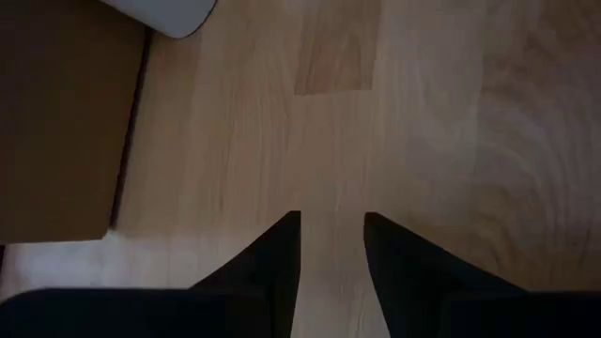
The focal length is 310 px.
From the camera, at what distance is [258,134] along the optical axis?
173mm

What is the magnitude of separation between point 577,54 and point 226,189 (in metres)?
0.167

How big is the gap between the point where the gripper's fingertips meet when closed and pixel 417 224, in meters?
0.037

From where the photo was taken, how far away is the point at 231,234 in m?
0.175

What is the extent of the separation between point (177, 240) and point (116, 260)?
0.257 ft

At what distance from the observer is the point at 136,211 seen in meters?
0.232

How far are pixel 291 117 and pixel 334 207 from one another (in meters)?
0.054

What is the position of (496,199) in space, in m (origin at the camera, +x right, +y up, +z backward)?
(0.069, -0.010, -0.107)

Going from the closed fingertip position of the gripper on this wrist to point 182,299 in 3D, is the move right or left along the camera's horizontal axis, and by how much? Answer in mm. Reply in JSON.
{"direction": "left", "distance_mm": 24}

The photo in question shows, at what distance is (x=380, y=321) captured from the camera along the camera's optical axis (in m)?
0.123

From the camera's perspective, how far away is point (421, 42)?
0.129m

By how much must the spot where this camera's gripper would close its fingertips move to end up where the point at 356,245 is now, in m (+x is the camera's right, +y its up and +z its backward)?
(0.013, -0.013, -0.024)

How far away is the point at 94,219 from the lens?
0.236 m

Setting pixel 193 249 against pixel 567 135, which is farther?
pixel 193 249

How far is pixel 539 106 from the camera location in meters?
0.104

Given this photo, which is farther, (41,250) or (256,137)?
(41,250)

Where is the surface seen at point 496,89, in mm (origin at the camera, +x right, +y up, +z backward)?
(72, 30, -112)

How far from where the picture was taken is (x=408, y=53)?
0.431 feet

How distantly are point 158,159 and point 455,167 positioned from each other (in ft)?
0.653

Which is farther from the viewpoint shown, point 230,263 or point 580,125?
point 580,125

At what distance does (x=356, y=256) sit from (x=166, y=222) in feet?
0.462

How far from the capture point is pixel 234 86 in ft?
0.622

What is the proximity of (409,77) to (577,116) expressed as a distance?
0.059 m

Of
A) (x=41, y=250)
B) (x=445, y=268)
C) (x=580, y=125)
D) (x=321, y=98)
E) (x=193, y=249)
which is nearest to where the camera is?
(x=445, y=268)

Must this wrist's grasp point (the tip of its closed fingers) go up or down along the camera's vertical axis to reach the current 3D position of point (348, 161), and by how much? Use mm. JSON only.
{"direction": "up", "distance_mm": 24}

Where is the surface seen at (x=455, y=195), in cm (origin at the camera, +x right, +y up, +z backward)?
(5.8, -0.9, -11.5)

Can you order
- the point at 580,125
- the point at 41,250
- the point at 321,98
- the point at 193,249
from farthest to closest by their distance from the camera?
1. the point at 41,250
2. the point at 193,249
3. the point at 321,98
4. the point at 580,125
